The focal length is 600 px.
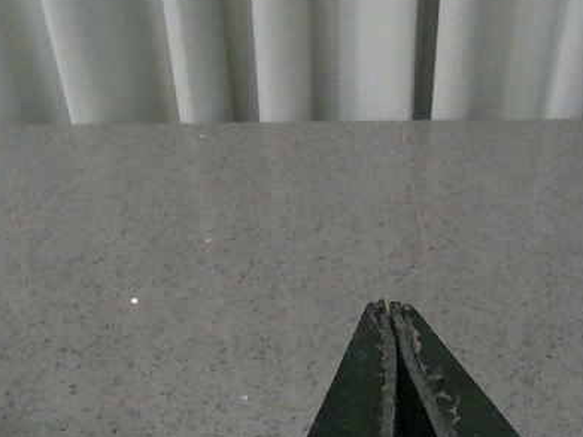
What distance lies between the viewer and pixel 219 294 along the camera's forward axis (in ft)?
1.316

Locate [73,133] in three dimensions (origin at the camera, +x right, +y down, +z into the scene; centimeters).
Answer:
(-22.7, -8.9, 62.7)

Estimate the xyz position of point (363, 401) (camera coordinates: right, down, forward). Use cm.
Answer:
(0.9, 2.3, 7.4)

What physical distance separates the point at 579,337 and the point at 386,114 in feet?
1.086

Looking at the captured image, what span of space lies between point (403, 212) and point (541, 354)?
0.546 feet

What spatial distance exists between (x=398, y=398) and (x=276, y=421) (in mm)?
249

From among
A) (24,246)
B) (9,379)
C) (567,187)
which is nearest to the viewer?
(9,379)

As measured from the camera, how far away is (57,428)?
12.56 inches

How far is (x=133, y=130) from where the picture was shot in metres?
0.628

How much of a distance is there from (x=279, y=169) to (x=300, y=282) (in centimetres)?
16.3

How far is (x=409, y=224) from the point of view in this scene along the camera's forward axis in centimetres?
46.0

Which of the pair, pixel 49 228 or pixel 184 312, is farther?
pixel 49 228

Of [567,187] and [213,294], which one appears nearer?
[213,294]

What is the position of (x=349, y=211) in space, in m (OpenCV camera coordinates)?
(0.047, -0.006, 0.480)

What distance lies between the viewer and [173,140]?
604 mm

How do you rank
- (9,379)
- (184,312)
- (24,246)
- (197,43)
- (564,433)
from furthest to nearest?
1. (197,43)
2. (24,246)
3. (184,312)
4. (9,379)
5. (564,433)

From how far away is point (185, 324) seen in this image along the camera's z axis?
380 millimetres

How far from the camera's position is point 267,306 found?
1.281 feet

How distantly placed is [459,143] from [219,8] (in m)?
0.272

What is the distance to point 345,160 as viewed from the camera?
1.813 ft

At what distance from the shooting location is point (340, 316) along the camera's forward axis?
14.87 inches

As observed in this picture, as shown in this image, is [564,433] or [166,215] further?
[166,215]

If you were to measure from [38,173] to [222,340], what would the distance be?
29.5cm
